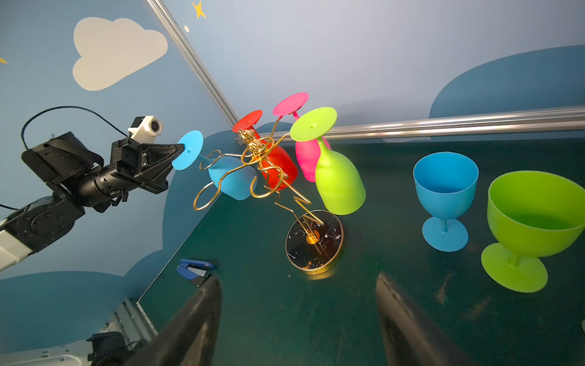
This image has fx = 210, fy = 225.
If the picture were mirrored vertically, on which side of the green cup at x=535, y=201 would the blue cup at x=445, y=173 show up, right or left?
left
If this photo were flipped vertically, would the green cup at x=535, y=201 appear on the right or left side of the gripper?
right
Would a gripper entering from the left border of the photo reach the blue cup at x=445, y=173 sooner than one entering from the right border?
no
